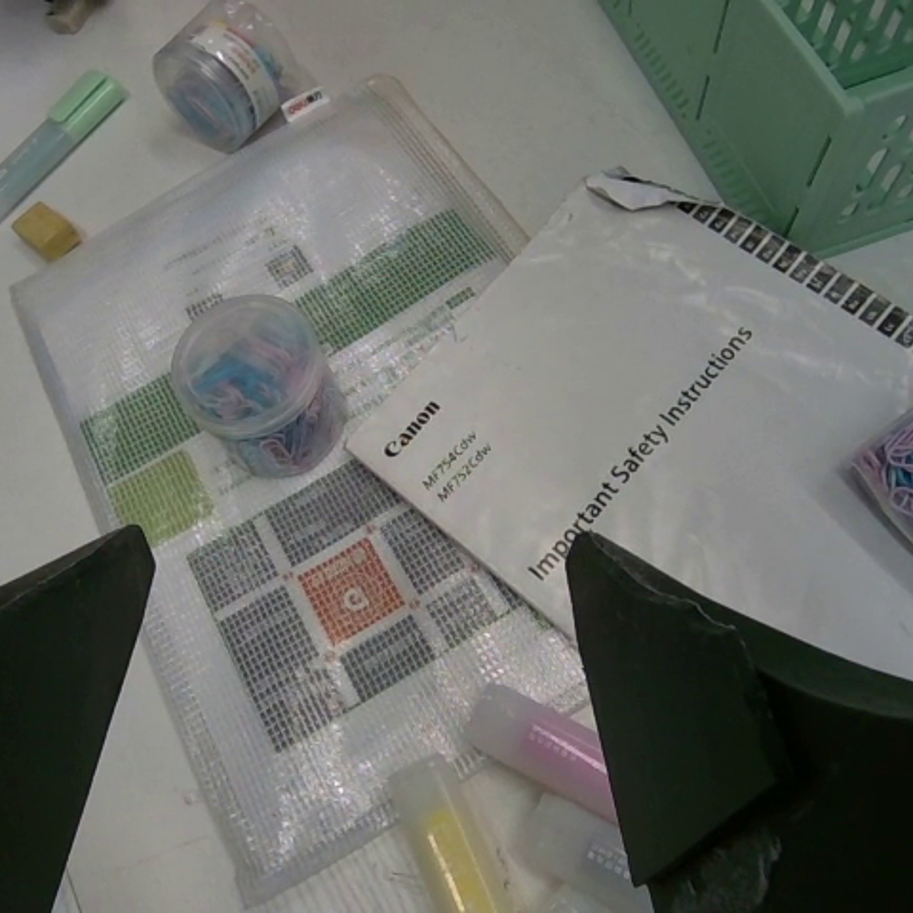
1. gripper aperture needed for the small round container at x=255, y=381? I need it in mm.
Approximately 56 mm
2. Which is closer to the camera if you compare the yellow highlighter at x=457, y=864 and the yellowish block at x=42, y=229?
The yellow highlighter
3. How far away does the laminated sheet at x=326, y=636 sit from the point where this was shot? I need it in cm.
Approximately 29.5 cm
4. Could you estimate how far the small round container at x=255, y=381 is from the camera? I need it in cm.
Approximately 29.5 cm
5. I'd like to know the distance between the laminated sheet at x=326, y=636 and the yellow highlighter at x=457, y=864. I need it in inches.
Approximately 3.7 in
